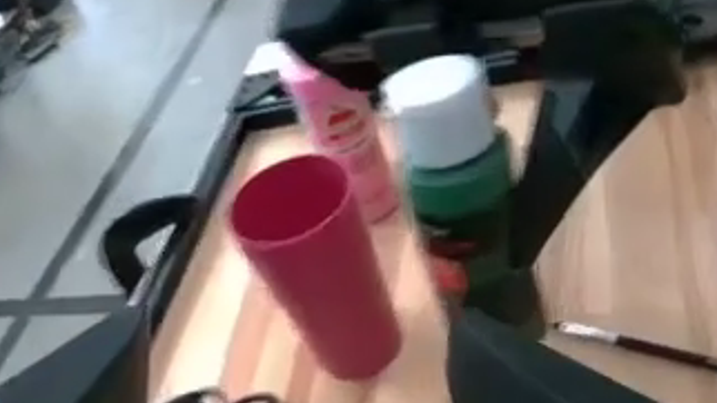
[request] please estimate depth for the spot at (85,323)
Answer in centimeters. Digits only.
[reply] 195.3
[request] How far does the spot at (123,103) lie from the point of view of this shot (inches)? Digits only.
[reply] 117.7
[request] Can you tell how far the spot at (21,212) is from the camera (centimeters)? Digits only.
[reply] 257.4
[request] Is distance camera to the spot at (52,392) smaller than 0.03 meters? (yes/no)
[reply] no
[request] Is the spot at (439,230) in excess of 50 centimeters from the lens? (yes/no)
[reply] no
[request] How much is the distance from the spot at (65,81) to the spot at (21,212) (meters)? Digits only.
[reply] 1.041
